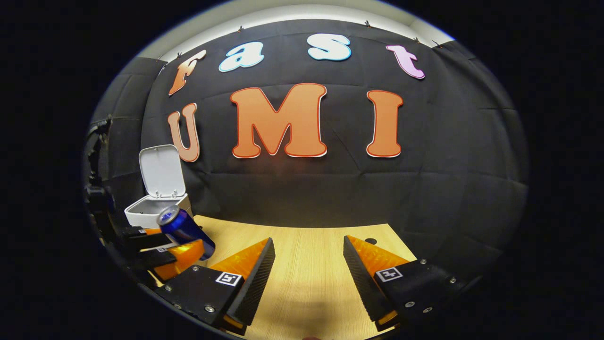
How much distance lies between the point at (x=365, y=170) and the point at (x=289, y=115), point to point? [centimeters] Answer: 36.2 cm
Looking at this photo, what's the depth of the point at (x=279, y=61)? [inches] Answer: 17.1 in
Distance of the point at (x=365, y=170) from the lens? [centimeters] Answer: 54.1 cm
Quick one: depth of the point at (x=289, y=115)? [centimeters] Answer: 48.6 cm
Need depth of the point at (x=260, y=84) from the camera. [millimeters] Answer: 464 mm
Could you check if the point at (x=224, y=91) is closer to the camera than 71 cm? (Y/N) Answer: Y
